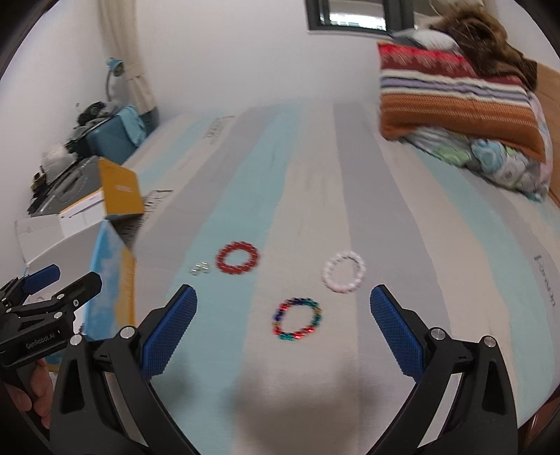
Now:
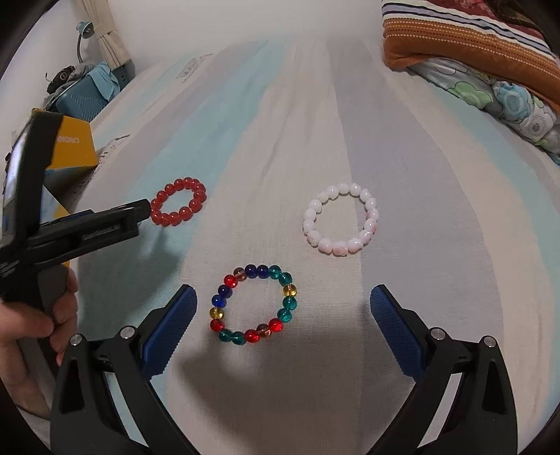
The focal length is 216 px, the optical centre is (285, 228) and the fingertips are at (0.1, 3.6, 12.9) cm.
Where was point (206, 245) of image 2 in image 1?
[264, 286]
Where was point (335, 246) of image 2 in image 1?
[341, 288]
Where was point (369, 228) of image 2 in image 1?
[360, 277]
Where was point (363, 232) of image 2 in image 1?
[357, 279]
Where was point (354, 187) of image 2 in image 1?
[351, 253]
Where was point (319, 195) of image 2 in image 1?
[331, 258]
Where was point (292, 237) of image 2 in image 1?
[316, 282]
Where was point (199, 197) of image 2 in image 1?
[254, 256]
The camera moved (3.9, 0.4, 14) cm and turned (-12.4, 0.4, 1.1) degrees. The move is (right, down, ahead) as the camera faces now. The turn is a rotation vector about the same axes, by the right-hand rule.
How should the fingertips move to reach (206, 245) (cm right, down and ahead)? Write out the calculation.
Same point in image 1: (264, 286)
Lens distortion: small
With the camera's turn undone = (264, 286) rotated by (12.4, -0.4, -1.1) degrees = (264, 238)
Parallax in x = 264 - 206 = 58 px
Pixels from centre = 264 - 285 = -21 px
Depth = (focal length * move right - pixels from centre * move ahead) / parallax = (216 * 3.9 - (-21) * 14) / 58 = (842.4 - (-294)) / 58 = 1136.4 / 58 = 19.6 cm
Right of the camera ≈ -7.6 cm
Down from the camera ≈ 1.6 cm
From the fingertips = (right, down, depth) - fingertips = (-7.6, 1.6, 19.6) - (0.1, 3.6, 12.9) = (-7.7, -2.0, 6.7) cm
Between the fingers? no
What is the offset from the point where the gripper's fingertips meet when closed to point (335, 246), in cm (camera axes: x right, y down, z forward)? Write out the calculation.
Same point in image 1: (341, 288)
Lens distortion: small
With the camera's turn undone = (341, 288) rotated by (12.4, -0.4, -1.1) degrees = (338, 239)
Parallax in y = 239 - 246 = -7 px, too small to triangulate
Depth by eye ≈ 16.7 cm
Right of the camera = (x - centre x) * depth / focal length = (335 - 285) * 16.7 / 216 = 3.9 cm
Down from the camera = (y - centre y) * depth / focal length = (246 - 228) * 16.7 / 216 = 1.4 cm
From the fingertips = (right, down, depth) - fingertips = (3.9, 1.4, 16.7) - (0.1, 3.6, 12.9) = (3.8, -2.2, 3.8) cm
Between the fingers? no
